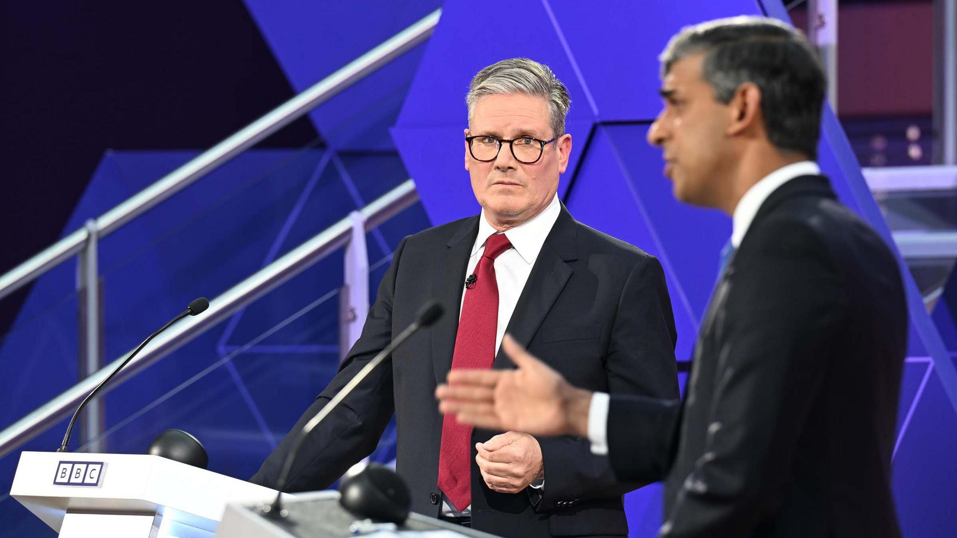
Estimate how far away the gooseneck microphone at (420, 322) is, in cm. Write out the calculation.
Edges: (431, 301), (264, 513)
Physical span across the view ~ 34.8 cm
Span in pixels = sqrt((431 - 264)**2 + (513 - 301)**2) = 270 px
Focal length ~ 3730 px
Distance = focal length * physical span / span in pixels = 3730 * 34.8 / 270 = 480.8 cm
